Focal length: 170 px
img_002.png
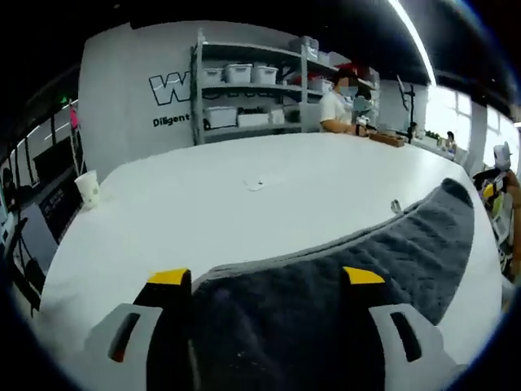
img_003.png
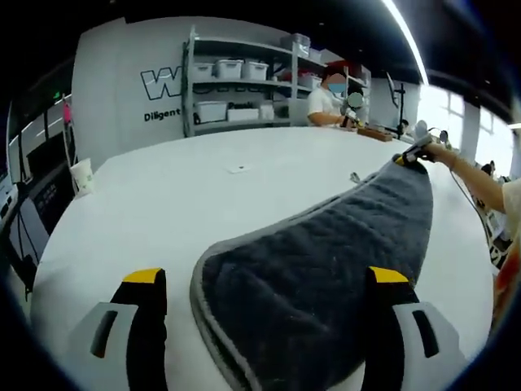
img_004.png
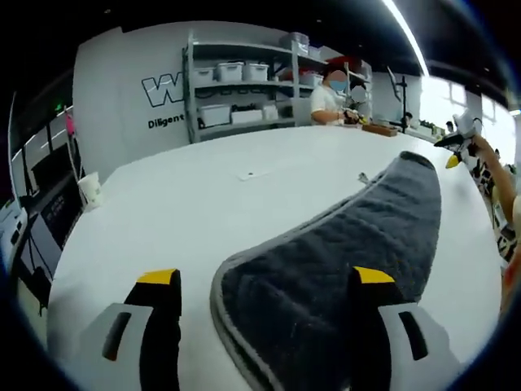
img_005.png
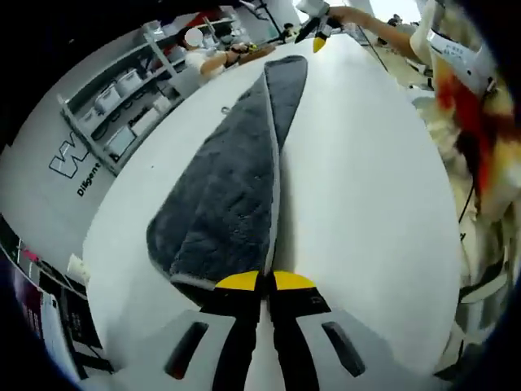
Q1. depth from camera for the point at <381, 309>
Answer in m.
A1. about 0.08 m

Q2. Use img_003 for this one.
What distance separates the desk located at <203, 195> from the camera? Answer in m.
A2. about 0.28 m

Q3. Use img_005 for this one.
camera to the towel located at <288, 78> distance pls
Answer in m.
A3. about 0.38 m

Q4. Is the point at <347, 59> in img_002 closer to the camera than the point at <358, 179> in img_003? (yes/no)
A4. no

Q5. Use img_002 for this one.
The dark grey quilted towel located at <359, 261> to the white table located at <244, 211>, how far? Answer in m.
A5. about 0.18 m

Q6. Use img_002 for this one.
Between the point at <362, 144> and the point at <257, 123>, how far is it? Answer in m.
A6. about 1.72 m

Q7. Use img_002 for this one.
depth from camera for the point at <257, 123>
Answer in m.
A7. about 2.29 m

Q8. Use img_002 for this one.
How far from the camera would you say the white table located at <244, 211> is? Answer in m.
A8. about 0.28 m

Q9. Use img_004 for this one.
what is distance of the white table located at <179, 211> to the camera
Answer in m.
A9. about 0.27 m

